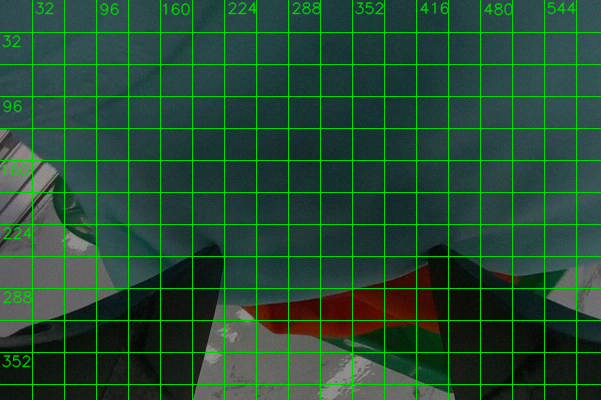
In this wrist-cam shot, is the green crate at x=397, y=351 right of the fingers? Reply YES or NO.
YES
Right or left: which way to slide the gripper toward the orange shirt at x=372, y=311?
The orange shirt at x=372, y=311? right.
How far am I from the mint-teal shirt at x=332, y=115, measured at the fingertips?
5.4 cm, roughly.
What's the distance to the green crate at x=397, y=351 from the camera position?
That's 22.0 cm.
